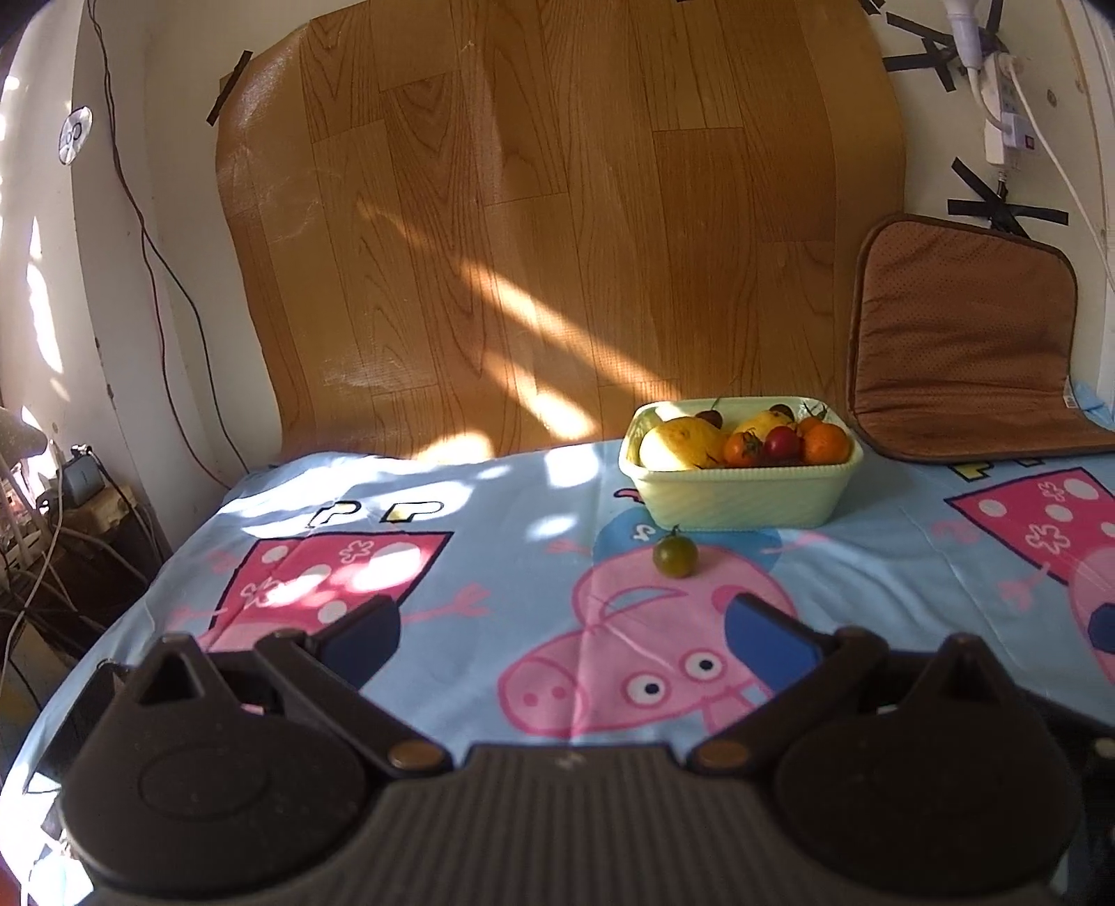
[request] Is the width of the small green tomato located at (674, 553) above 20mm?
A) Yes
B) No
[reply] A) Yes
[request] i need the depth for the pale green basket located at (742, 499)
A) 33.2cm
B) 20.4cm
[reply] A) 33.2cm
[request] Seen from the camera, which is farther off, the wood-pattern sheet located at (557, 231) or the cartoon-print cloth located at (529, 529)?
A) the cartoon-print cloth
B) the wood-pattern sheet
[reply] B) the wood-pattern sheet
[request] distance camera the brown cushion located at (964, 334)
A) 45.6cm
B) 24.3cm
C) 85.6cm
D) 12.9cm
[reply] A) 45.6cm
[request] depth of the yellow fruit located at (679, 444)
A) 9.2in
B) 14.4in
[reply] B) 14.4in
